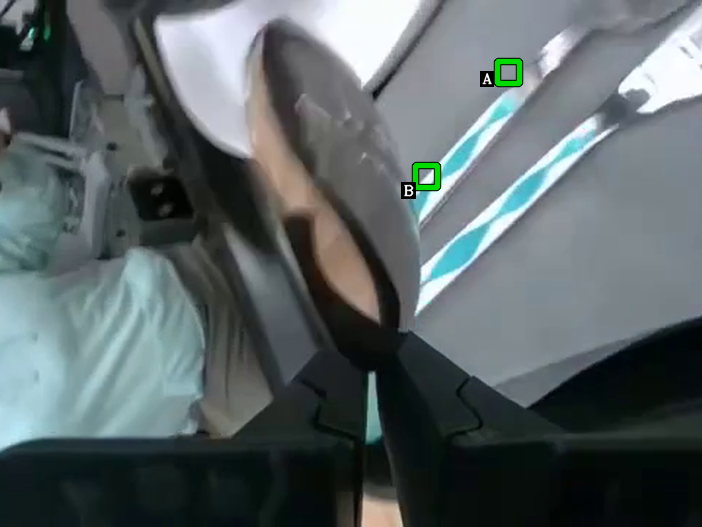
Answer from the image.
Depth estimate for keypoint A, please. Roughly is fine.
15 cm
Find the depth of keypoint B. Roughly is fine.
18 cm
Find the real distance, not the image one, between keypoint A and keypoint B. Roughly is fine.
4 cm
